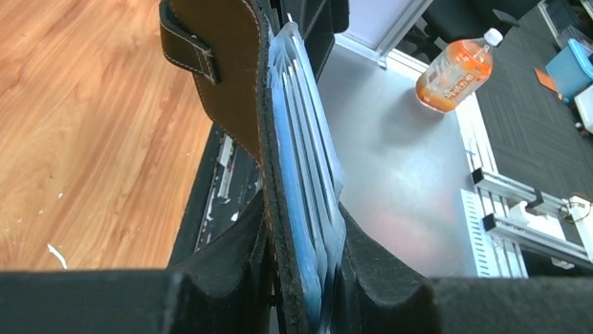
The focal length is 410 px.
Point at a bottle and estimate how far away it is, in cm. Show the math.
Position in the image: (458, 73)
Opposite edges: (425, 104), (497, 32)
Apparent size = √((497 - 425)² + (104 - 32)²) = 102 px
True size ≈ 20.2 cm
Distance from the camera = focal length · true size / apparent size = 410 · 20.2 / 102 = 81.2 cm
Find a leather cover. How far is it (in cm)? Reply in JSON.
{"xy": [213, 18], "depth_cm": 11.7}
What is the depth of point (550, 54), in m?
4.233
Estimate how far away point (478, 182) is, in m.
0.829
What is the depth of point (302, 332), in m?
0.079
